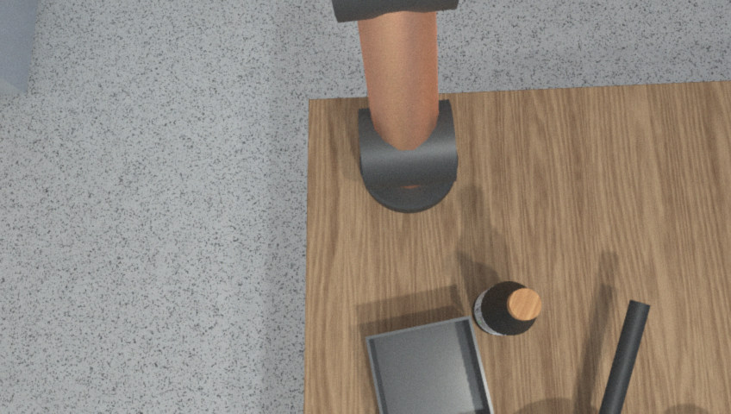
**Question:** Give me the range from the camera to the bottle located at (506, 309). (in meters)
**Answer:** Approximately 0.560 m

**Question:** Could you estimate how far the spot at pixel (643, 373) is from the camera? (in meters)
**Answer:** Approximately 0.725 m

**Question:** What's the distance between the spot at pixel (627, 361) and the bottle located at (506, 309)? (in meters)
**Answer:** Approximately 0.179 m

**Question:** How far away does the spot at pixel (78, 337) sit from the point where this was shot? (in meters)
**Answer:** Approximately 1.615 m

**Question:** More than 0.42 m between the camera and the spot at pixel (458, 410)?
**Answer:** Yep

**Question:** How far is the spot at pixel (402, 180) from me, looking through this camera? (in meters)
**Answer:** Approximately 0.694 m

